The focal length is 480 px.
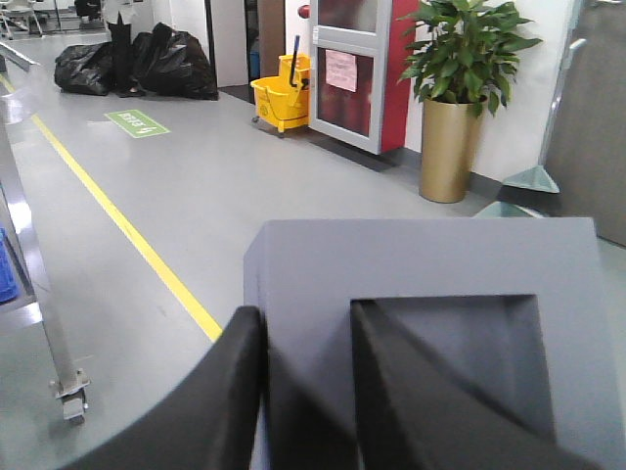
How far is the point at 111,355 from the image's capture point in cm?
151.0

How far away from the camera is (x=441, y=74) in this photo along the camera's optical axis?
223.5 cm

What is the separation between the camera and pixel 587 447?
0.396 feet

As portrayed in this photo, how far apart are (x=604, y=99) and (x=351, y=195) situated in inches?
48.85

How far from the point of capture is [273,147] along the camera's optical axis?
334.5 centimetres

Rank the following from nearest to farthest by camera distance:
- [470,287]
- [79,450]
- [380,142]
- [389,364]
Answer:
[389,364] → [470,287] → [79,450] → [380,142]

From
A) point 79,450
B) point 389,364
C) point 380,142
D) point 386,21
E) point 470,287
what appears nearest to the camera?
point 389,364

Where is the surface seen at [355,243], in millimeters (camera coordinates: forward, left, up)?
(118, -13, -7)

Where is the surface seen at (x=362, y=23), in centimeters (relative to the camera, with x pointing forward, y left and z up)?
(283.5, -35.0, 112.5)

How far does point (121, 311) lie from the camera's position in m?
1.707

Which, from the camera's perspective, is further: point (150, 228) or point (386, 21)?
point (386, 21)

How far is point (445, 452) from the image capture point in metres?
0.062

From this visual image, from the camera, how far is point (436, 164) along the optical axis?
253.4 cm

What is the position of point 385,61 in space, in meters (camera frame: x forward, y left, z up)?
(2.712, -0.466, 0.868)

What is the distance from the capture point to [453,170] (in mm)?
2528

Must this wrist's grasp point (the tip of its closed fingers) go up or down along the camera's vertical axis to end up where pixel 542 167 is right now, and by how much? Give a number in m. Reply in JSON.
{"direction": "up", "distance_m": 0.252}

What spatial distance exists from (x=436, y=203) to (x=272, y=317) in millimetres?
2603

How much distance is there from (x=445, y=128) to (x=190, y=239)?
1.357 meters

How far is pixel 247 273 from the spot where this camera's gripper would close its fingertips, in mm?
32

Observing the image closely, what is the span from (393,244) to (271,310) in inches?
1.35

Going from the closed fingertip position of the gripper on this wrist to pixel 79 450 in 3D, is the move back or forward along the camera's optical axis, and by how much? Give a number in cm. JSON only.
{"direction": "forward", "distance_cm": 108.1}

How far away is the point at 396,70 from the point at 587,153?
109.1cm

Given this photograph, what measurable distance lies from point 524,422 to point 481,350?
15 mm

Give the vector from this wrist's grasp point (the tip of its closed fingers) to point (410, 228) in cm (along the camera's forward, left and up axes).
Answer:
(0.1, -2.7, 2.7)

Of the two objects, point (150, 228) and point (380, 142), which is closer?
point (150, 228)

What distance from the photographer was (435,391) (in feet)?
0.261
